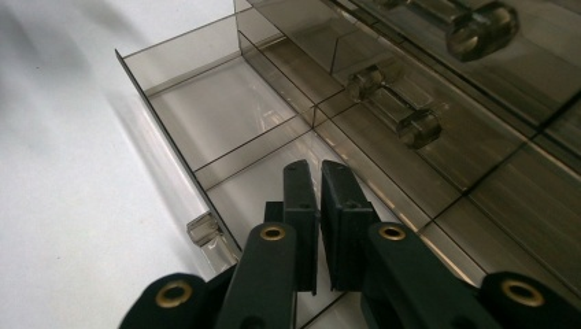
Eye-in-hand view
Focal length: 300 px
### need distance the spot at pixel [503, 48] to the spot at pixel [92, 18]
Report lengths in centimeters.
approximately 24.7 centimeters

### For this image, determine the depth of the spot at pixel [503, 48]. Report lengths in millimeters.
approximately 69 millimeters

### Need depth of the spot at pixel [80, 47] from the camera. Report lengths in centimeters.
approximately 19.0 centimeters

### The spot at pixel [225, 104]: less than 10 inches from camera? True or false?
true

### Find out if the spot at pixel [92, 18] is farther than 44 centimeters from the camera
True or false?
false

